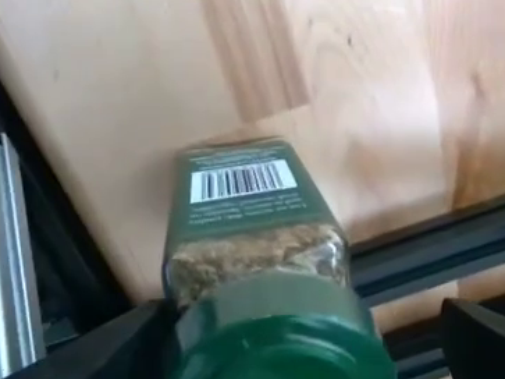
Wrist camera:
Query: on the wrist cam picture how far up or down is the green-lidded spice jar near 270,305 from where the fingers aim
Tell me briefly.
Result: Approximately 1.8 cm up.
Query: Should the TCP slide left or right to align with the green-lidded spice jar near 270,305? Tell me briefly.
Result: Should be left.
